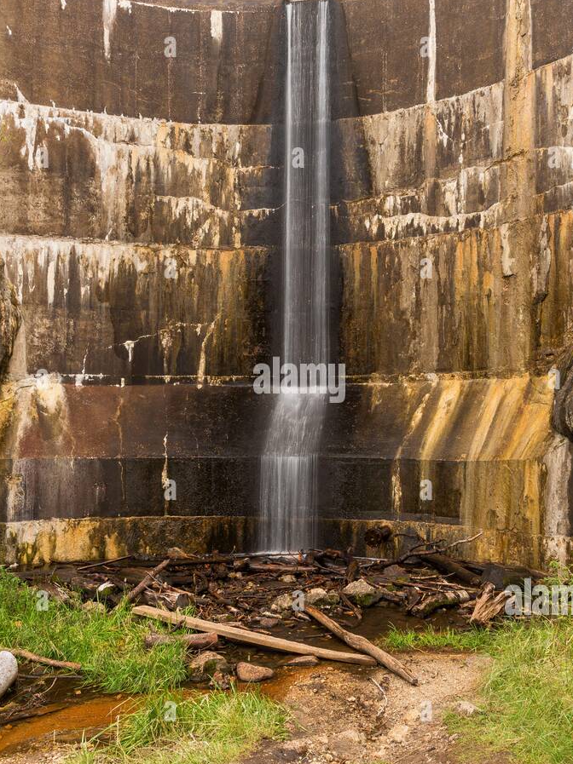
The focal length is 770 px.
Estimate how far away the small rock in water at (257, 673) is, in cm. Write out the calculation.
Edges: (235, 668), (272, 677)
Physical size ≈ 37.0 cm
Size in pixels = sqrt((272 - 235)^2 + (677 - 668)^2) = 38 px
Distance = focal length * physical size / size in pixels = 770 * 37.0 / 38 = 749.7 cm
